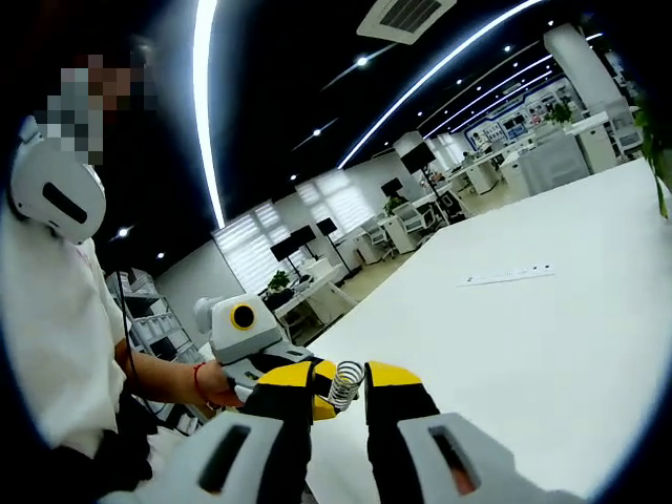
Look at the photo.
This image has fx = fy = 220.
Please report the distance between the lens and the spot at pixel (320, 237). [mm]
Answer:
5204 mm from the camera.
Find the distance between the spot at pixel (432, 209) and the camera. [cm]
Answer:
It's about 362 cm away.
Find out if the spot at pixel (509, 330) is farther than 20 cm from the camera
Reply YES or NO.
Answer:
YES.
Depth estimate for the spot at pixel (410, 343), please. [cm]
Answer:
I'd estimate 47 cm.
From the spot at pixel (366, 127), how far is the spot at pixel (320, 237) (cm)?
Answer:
Somewhere around 288 cm.
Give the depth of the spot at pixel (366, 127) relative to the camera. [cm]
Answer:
The depth is 447 cm.
